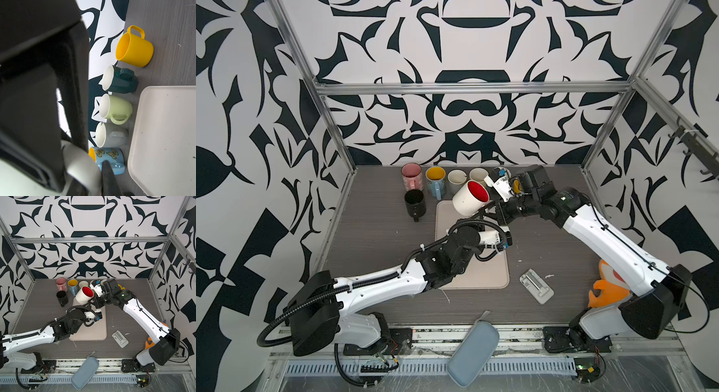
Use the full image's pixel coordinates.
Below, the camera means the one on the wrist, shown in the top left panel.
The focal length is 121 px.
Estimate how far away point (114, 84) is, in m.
0.397
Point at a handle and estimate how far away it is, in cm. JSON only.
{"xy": [84, 169], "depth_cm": 7.4}
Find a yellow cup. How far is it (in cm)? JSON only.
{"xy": [134, 48], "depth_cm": 36.6}
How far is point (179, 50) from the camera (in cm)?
31.7
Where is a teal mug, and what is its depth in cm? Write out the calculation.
Location: (119, 83)
Edge pixels: (102, 76), (138, 84)
Size in the image = sqrt((138 - 102)^2 + (84 - 76)^2) = 37 px
Real size: about 12.8 cm
Distance = focal length * real size / size in the image = 121 * 12.8 / 37 = 41.9 cm
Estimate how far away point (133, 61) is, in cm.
38.7
